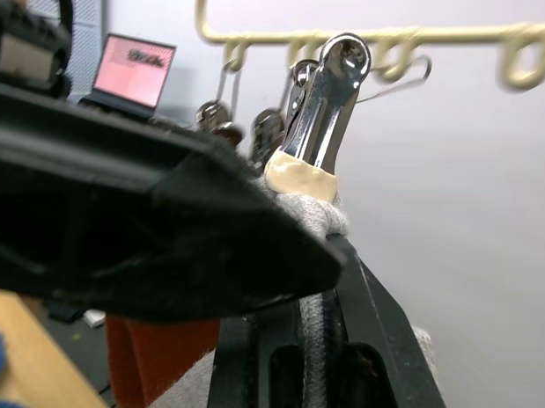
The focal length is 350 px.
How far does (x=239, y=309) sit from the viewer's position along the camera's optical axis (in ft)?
0.203

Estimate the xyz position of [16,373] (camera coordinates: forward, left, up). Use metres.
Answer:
(0.260, 0.197, -0.130)

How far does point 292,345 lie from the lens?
0.060 meters

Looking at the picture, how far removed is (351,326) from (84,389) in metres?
0.288

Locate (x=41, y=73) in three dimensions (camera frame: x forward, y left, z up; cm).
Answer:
(12.0, 8.2, 4.6)

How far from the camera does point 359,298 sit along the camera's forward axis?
6.8 cm

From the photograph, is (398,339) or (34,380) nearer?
(398,339)

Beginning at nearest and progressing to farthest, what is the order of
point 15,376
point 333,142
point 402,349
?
point 402,349, point 333,142, point 15,376

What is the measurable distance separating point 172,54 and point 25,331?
1.015m

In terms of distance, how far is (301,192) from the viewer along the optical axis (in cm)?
8.8

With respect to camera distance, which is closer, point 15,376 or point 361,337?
point 361,337

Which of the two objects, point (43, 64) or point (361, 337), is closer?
point (361, 337)

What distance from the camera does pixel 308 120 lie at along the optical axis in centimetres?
9.3

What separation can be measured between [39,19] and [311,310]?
0.432 ft

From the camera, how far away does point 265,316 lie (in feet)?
0.214

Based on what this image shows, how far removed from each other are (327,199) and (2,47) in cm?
11.9

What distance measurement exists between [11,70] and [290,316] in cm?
11.7

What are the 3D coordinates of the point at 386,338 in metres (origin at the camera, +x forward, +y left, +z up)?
(0.061, -0.020, -0.024)

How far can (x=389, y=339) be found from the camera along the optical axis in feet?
0.199

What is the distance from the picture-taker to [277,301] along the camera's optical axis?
2.41 inches

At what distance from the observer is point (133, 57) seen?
1.179 metres

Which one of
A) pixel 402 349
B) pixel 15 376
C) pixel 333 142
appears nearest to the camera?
pixel 402 349

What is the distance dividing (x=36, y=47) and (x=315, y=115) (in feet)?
0.332
